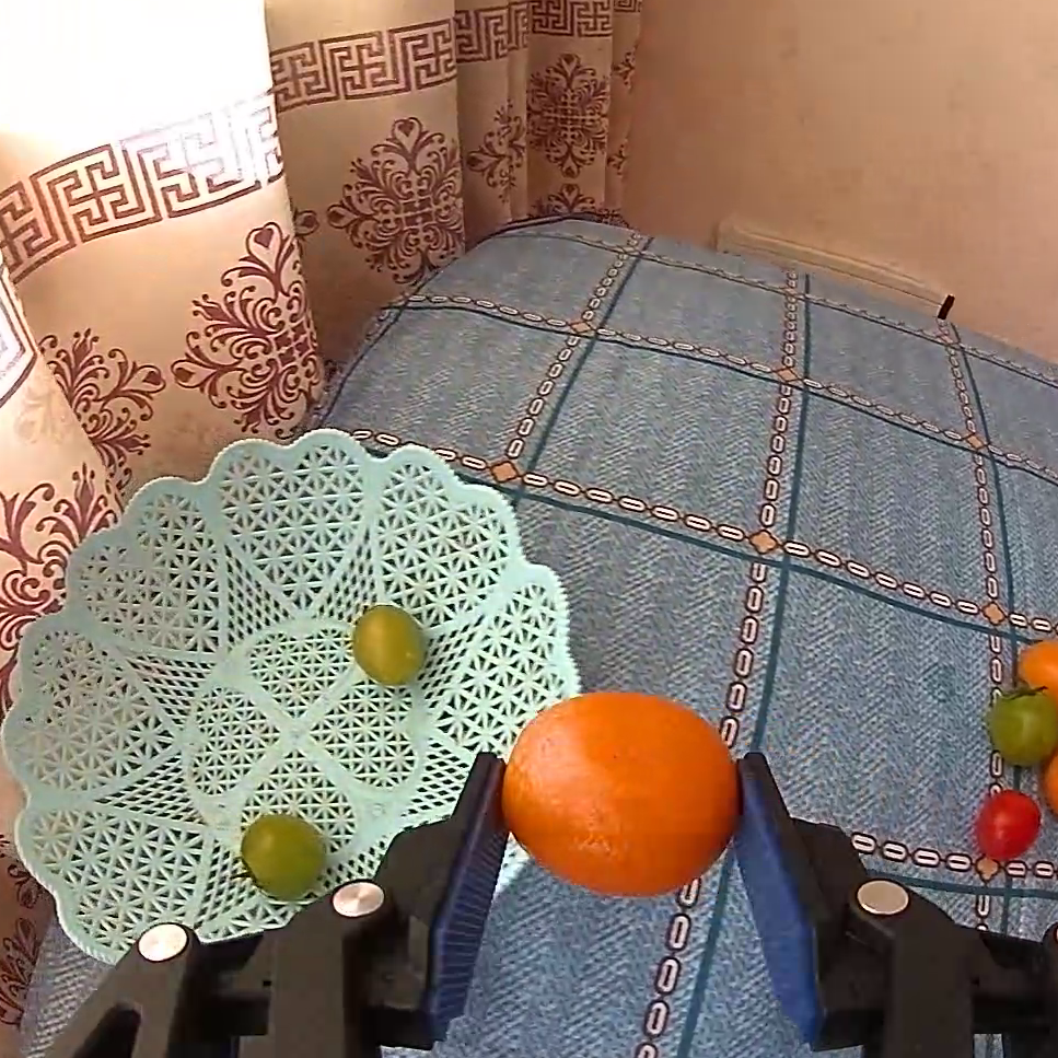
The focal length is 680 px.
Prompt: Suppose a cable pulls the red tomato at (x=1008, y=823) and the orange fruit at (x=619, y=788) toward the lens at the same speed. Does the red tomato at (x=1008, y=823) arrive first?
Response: no

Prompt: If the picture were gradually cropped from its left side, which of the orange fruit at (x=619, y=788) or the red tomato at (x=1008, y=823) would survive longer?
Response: the red tomato

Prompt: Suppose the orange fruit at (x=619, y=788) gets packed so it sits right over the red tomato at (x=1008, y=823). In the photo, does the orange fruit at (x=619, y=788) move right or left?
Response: right

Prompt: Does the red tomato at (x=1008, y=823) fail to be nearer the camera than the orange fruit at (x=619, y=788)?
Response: yes

